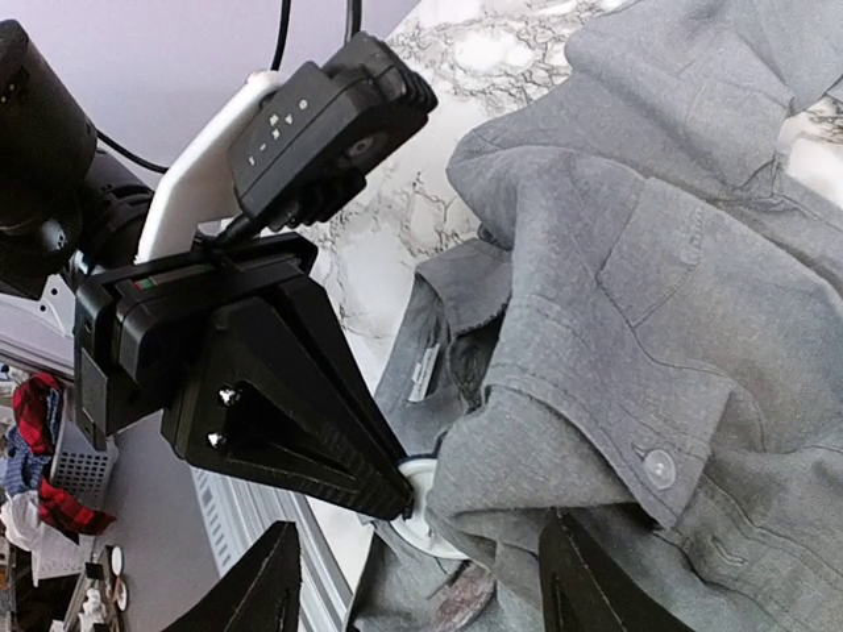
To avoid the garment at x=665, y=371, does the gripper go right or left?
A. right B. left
B.
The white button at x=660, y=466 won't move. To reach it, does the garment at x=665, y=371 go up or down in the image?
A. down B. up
A.
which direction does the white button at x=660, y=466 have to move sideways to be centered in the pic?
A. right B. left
B.
